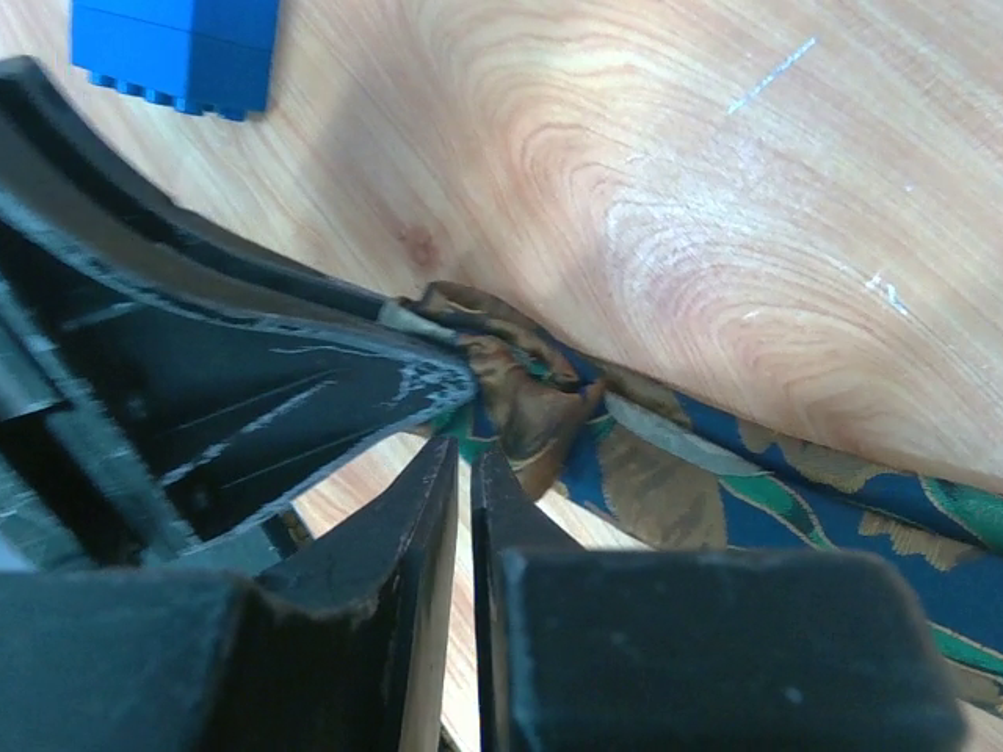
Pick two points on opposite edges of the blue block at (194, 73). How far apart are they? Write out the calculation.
True size ≈ 6.8 cm
Endpoints: (73, 44), (266, 91)
Apparent size = sqrt((266 - 73)^2 + (91 - 44)^2) = 199 px
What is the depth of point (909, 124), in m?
0.136
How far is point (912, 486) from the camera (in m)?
0.144
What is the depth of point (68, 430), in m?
0.128
